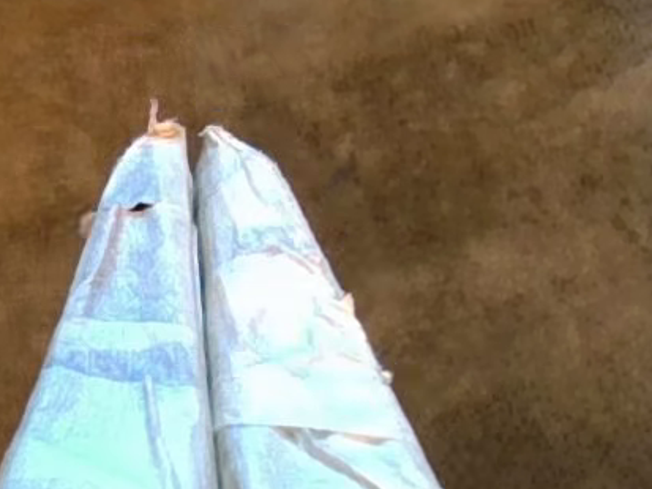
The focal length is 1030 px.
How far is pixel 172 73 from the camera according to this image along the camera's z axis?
0.684m

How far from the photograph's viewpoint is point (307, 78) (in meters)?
0.706

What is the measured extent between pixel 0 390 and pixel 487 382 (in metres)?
0.311

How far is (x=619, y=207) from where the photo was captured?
2.435 ft

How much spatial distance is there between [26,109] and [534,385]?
376 mm

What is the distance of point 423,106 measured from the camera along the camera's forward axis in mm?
722

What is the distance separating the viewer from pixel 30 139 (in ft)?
2.135

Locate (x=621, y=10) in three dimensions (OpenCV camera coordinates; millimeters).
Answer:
(198, -164, 772)

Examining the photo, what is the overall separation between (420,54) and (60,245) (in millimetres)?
281

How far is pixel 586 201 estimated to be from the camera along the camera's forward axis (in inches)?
29.03

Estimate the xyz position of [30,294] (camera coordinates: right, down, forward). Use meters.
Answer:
(-0.190, 0.033, 0.632)

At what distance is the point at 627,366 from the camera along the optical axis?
72.2 cm

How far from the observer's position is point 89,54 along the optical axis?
2.204ft

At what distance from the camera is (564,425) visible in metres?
0.704

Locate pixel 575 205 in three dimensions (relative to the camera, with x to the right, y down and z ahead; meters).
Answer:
(0.158, -0.026, 0.735)

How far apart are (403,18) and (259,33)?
10.1cm
